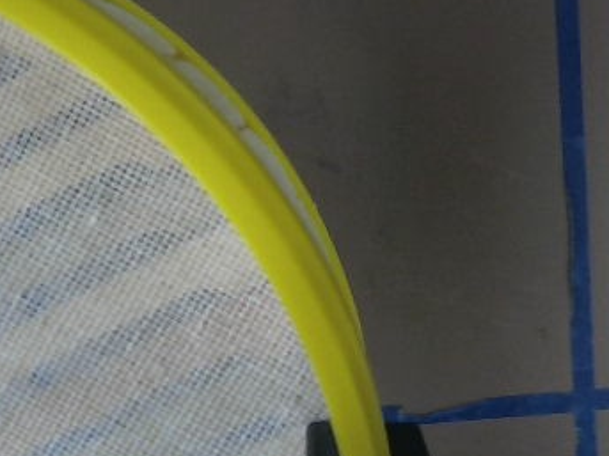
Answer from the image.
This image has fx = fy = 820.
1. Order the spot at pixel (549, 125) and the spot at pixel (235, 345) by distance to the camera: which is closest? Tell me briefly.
The spot at pixel (235, 345) is closer.
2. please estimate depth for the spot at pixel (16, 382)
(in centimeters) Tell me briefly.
Estimated at 16.1 cm.
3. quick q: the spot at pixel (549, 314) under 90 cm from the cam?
yes
